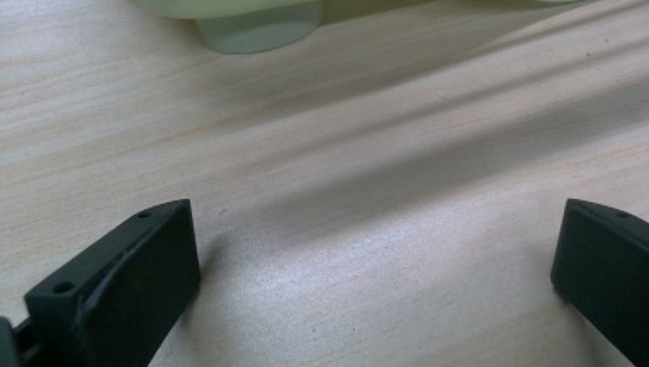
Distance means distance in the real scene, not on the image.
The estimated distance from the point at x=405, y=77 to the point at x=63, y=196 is 118 mm.
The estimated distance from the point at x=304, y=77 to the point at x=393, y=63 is 33 mm.
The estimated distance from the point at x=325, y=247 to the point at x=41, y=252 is 80 mm.
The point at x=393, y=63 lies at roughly 136 mm from the camera.
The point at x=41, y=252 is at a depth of 106 mm.
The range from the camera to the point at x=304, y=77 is 134 mm.
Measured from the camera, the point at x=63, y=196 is 114 mm away.
